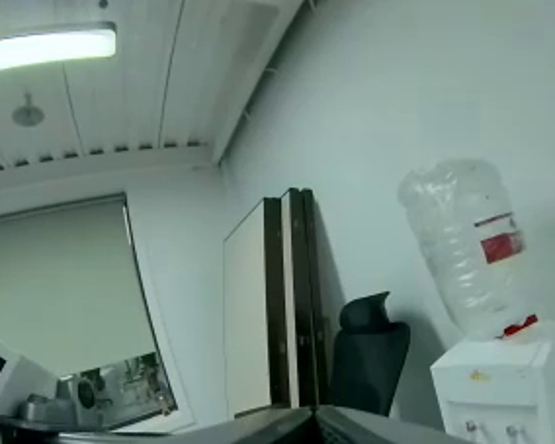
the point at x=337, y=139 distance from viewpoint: 5.0 ft
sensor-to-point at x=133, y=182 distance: 8.5 ft
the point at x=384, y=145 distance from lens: 4.1 ft
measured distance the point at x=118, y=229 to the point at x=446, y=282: 8.7 ft
